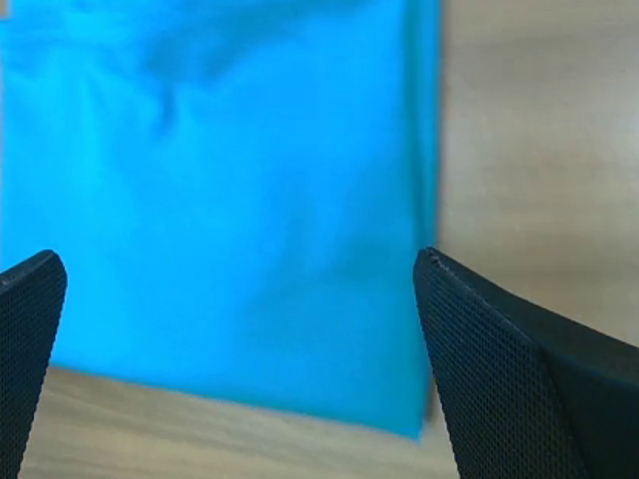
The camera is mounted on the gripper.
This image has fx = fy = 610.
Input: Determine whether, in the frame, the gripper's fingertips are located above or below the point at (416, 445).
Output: In the frame, the gripper's fingertips are above the point at (416, 445).
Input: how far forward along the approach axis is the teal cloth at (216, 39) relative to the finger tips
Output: Around 6.3 in forward.
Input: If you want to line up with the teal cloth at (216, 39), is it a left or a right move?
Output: Left, no doubt.
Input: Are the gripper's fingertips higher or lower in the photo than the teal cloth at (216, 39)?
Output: The gripper's fingertips are lower in the photo.
